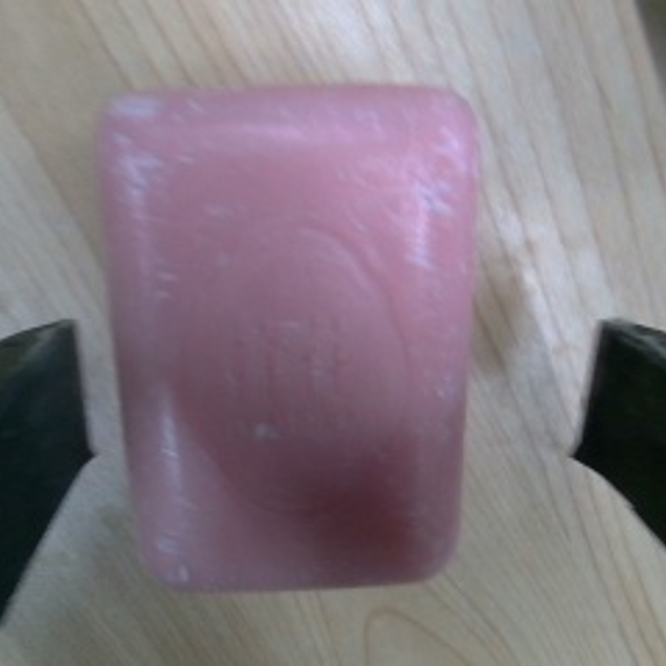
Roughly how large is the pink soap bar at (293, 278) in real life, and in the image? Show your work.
Real size ≈ 6.6 cm
Endpoints: (286, 90), (305, 587)
Size in pixels = √((305 - 286)² + (587 - 90)²) = 497 px
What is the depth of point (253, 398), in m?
0.072
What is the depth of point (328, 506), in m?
0.075
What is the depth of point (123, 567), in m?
0.122
